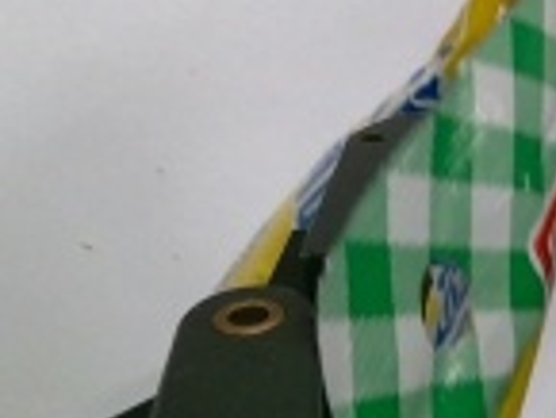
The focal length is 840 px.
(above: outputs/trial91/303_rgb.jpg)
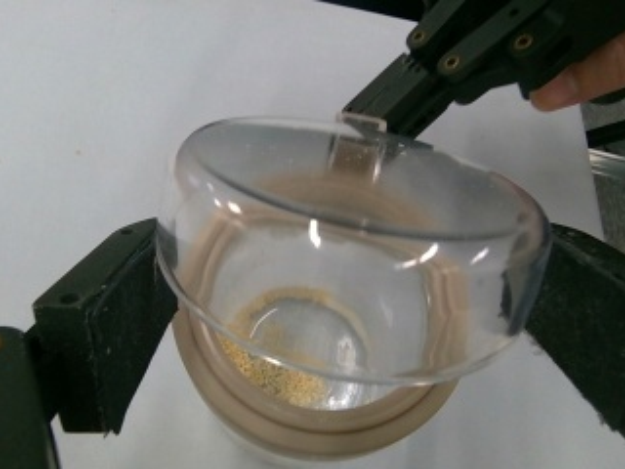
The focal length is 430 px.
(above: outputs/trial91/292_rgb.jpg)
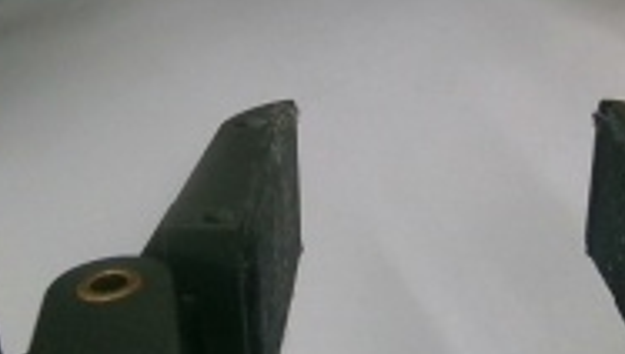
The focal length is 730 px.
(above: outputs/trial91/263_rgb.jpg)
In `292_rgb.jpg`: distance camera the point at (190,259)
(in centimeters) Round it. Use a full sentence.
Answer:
Relative to the camera, the point at (190,259) sits at a depth of 8 cm.
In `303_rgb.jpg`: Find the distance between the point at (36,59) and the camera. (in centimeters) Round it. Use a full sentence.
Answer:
The estimated depth of the point at (36,59) from the camera is 32 cm.
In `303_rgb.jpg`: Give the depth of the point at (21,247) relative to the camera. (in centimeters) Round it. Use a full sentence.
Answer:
The point at (21,247) sits 28 cm from the camera.
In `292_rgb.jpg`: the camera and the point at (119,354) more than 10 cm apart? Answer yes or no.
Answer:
no
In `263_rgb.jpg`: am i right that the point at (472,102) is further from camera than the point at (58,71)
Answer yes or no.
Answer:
no
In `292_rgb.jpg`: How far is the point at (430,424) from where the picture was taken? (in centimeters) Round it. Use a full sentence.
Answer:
The range from the camera to the point at (430,424) is 19 cm.
